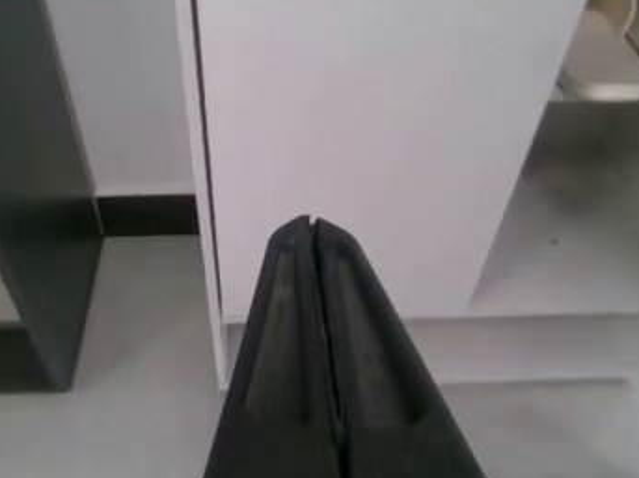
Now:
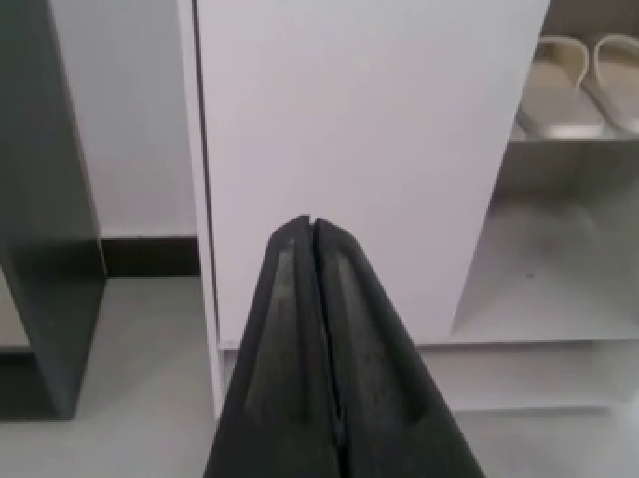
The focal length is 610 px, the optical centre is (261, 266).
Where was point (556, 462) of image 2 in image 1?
[571, 435]
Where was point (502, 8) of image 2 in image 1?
out of view
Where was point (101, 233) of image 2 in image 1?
[96, 191]
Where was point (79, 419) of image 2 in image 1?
[76, 389]
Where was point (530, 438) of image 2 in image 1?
[545, 409]
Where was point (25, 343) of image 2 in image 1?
[15, 318]
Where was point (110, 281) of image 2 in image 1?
[107, 241]
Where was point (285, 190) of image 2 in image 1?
[293, 159]
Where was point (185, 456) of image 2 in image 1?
[187, 429]
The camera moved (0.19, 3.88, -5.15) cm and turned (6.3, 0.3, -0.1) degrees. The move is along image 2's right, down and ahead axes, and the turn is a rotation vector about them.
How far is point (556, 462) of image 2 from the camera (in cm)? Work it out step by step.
Match in image 1: (571, 435)
Lens distortion: small
Corrected for the turn = (571, 435) rotated by (-6.3, -0.3, 0.1) degrees = (578, 510)
Parallax in y = 510 - 462 = 48 px
Pixels from centre = 510 - 266 = 244 px
Depth = (focal length * move down - pixels from centre * move ahead) / parallax = (610 * 3.88 - 244 * (-5.15)) / 48 = (2366.8 - (-1256.6)) / 48 = 3623.4 / 48 = 75.5 cm
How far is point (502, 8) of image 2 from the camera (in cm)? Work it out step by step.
Match in image 1: out of view, so can't triangulate
Depth by eye ≈ 48.0 cm
